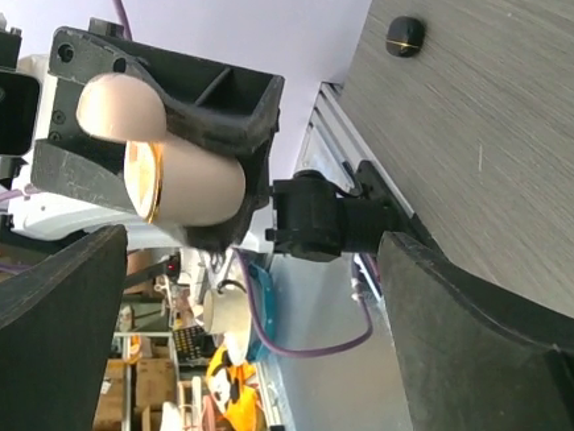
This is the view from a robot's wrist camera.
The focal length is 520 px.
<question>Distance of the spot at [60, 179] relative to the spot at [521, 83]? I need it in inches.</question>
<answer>14.4 inches.</answer>
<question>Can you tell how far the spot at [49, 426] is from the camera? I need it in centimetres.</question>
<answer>9.6 centimetres.</answer>
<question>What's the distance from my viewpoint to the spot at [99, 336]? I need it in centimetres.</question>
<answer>12.4 centimetres.</answer>
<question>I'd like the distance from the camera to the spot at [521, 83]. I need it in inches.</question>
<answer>16.7 inches.</answer>
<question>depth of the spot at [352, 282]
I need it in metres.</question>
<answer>0.677 metres.</answer>
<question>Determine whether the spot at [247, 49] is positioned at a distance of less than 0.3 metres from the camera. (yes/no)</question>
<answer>No.</answer>
